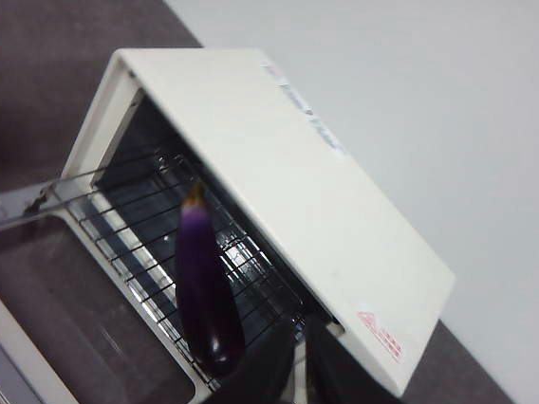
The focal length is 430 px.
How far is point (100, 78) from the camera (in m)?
0.632
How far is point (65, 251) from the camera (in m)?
0.444
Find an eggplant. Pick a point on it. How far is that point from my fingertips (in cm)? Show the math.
Where the fingertips would meet: at (301, 329), depth ≈ 12.3 cm
Eggplant: at (207, 295), depth ≈ 37.2 cm
Ahead = object depth - fingertip depth = 37.2 - 12.3 = 24.9 cm
Right of the fingertips ≈ -8.0 cm
Down from the fingertips ≈ 3.1 cm
Total distance = sqrt(ahead^2 + right^2 + down^2) = sqrt(24.9^2 + (-8.0)^2 + 3.1^2) = 26.3 cm
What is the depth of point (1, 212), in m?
0.422
